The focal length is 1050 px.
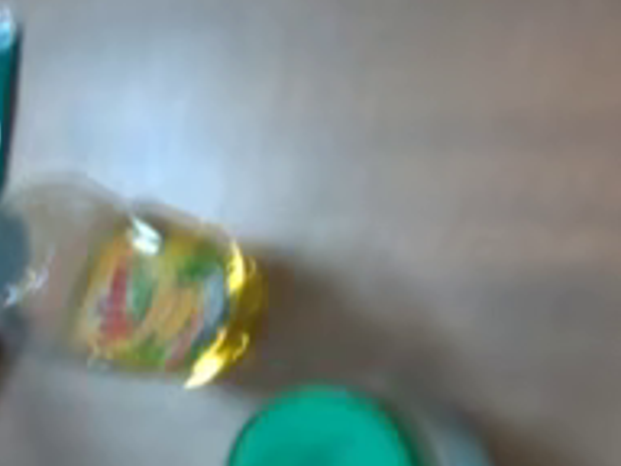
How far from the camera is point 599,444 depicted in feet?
1.254

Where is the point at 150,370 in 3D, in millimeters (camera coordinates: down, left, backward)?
(54, 64, -417)

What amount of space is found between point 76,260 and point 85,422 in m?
0.154

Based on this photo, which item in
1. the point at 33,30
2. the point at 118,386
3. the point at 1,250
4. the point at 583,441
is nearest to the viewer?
the point at 1,250

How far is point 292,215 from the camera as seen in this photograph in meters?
0.453

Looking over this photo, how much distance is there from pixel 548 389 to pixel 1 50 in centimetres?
32.9

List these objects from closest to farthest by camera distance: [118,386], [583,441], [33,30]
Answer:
[583,441] → [118,386] → [33,30]

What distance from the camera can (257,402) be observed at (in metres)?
0.443

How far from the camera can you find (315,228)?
1.466ft

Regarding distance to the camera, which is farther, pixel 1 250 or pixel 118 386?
pixel 118 386

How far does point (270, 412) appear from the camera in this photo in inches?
13.63

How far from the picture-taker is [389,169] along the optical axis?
43.7 cm

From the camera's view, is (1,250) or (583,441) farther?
(583,441)

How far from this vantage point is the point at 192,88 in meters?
0.489

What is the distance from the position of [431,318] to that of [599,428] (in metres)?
0.072

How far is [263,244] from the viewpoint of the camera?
0.456 meters

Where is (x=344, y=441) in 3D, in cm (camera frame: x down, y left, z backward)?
(6.4, -0.9, -33.3)

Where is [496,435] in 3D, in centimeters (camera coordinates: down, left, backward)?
(7.3, -6.6, -39.8)

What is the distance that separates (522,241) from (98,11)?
0.250 metres

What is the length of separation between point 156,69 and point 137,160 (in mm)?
46

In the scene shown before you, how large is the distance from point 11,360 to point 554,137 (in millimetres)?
275

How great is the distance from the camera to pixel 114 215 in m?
0.368
